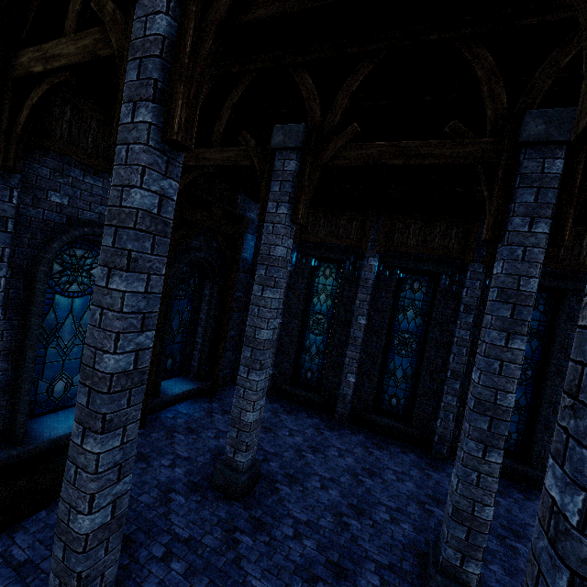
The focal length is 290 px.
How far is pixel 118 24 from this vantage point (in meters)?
3.27

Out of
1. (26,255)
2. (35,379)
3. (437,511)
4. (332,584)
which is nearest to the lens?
(332,584)

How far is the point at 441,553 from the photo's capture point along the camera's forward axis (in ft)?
14.4

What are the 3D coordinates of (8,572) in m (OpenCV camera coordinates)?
(-3.71, 3.64, 3.82)

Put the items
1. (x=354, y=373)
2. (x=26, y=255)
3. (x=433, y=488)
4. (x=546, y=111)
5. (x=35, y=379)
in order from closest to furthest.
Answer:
(x=546, y=111) → (x=26, y=255) → (x=35, y=379) → (x=433, y=488) → (x=354, y=373)

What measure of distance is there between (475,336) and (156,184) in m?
9.02

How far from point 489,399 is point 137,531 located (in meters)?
5.80

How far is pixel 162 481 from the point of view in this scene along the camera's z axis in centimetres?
584

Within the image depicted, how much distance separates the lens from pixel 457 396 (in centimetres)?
845

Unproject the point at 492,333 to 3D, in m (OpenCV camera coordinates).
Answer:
(2.85, 0.57, 4.21)

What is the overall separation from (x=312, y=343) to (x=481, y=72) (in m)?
8.49

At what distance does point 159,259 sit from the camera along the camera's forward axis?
3121 mm

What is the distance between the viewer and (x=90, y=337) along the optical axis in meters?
2.97

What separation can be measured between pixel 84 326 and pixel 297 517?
236 inches

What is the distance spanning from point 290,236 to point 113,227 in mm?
3410

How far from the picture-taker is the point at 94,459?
2.90 metres

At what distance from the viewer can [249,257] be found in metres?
11.3

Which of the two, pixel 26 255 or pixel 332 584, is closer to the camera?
pixel 332 584

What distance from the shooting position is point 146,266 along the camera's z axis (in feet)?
9.82

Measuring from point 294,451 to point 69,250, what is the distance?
7.04 meters

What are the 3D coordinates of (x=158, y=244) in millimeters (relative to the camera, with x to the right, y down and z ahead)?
(-1420, -515, 3080)

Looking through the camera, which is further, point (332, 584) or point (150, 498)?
point (150, 498)
